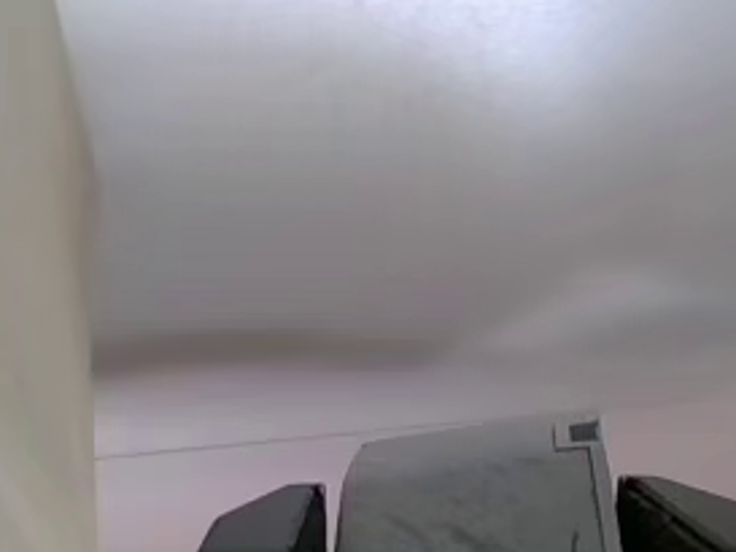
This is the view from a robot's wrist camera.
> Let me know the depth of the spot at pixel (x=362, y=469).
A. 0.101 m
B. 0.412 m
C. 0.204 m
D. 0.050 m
A
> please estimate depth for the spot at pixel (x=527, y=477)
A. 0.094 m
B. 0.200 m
A
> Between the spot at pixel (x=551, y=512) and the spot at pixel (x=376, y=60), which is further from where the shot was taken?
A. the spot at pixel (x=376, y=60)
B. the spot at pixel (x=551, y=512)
A
